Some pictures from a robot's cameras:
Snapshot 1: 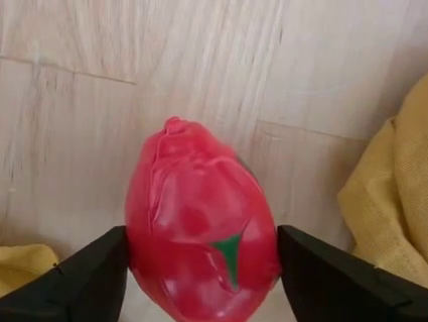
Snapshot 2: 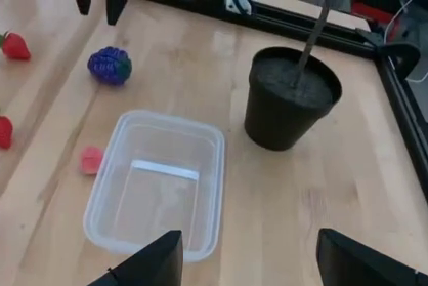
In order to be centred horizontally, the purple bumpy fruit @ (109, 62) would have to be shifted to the right.
